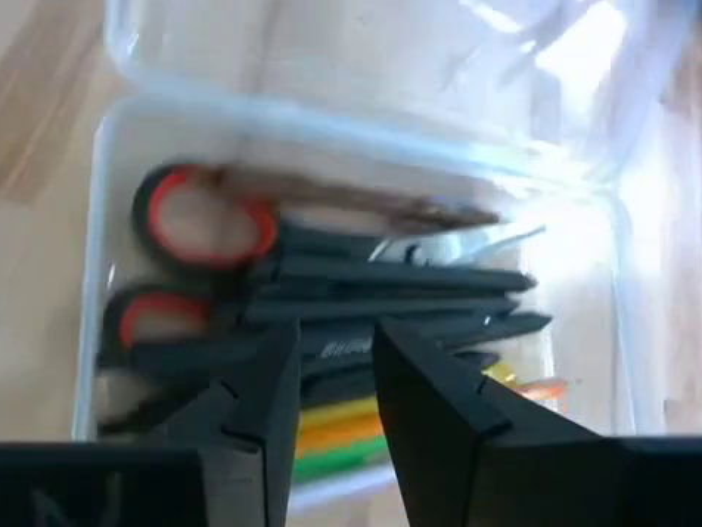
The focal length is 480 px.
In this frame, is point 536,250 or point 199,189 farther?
point 536,250

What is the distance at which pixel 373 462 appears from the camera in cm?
17.3

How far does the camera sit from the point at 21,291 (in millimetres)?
129

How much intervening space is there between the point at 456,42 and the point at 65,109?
0.180 m

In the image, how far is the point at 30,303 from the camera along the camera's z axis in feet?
0.426

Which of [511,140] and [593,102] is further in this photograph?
[593,102]

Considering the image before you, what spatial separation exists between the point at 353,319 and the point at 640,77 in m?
0.267

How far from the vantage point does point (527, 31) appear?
268 mm

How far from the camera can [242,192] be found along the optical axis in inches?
6.48

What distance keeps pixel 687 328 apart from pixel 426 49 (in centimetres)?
22.1

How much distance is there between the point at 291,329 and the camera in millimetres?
98

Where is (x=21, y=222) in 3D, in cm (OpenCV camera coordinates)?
(-9.7, -1.2, 13.2)

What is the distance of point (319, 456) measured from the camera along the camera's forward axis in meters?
0.157

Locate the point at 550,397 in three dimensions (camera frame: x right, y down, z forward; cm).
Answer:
(9.1, 6.2, 23.1)

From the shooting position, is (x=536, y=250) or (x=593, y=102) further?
(x=593, y=102)

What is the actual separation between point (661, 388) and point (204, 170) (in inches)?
10.39

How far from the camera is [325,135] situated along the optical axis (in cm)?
19.1

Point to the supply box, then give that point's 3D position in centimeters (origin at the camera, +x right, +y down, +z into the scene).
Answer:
(120, 220), at (-7.4, -1.4, 14.6)
